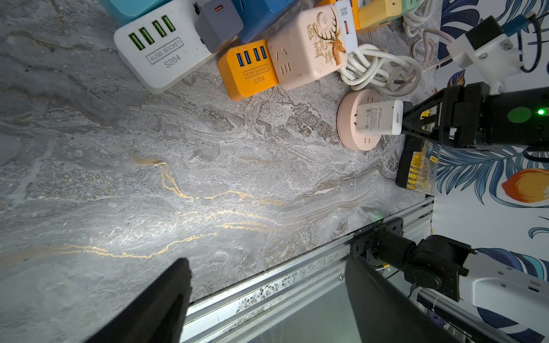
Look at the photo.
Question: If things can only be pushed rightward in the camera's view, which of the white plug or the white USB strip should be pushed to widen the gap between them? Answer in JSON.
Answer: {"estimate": "the white plug"}

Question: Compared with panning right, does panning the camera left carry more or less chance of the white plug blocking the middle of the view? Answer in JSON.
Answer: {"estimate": "less"}

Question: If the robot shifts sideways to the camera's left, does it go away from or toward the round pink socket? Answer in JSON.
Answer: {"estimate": "away from"}

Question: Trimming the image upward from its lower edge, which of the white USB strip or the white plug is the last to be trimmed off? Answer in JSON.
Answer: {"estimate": "the white USB strip"}

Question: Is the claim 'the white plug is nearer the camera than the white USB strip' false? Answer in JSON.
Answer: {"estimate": "yes"}

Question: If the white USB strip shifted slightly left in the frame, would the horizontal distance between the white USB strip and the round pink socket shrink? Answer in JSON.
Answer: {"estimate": "no"}

